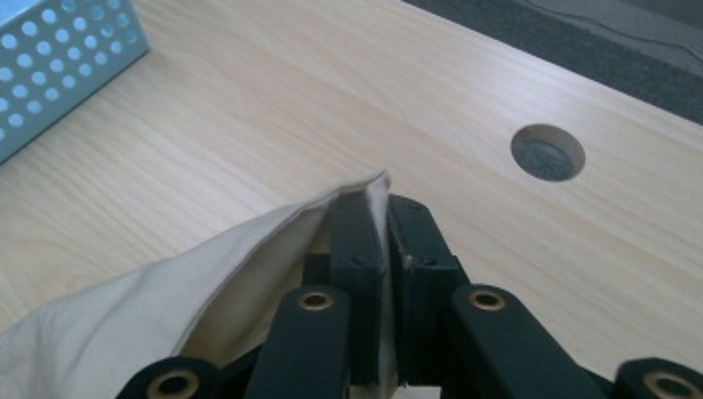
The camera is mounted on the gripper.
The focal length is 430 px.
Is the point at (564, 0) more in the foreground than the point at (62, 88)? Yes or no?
no
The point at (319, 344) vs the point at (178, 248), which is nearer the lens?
the point at (319, 344)
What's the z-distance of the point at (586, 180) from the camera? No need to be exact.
293 millimetres
